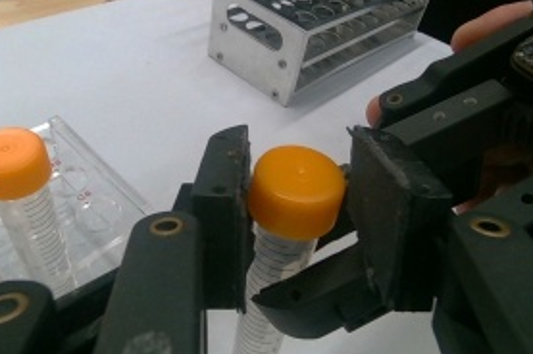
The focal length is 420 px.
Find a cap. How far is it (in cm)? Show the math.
Position in the image: (299, 181)
Edge pixels: (253, 180), (340, 205)
Span in pixels = sqrt((340 - 253)^2 + (205 - 180)^2) = 91 px
Physical span: about 1.9 cm
Distance from the camera = focal length * physical span / span in pixels = 420 * 1.9 / 91 = 8.8 cm
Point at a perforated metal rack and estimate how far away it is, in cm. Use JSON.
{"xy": [310, 14], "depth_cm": 33.4}
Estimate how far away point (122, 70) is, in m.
0.365
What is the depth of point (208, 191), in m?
0.078
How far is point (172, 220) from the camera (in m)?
0.073
